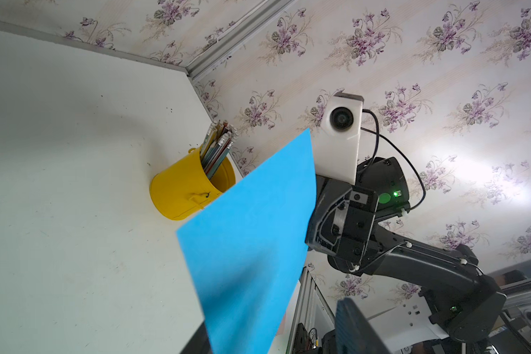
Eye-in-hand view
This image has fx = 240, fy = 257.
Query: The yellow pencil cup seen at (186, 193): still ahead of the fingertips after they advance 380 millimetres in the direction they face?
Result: No.
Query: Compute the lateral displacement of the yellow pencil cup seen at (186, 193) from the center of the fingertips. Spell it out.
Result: Left by one hundred sixty-five millimetres.
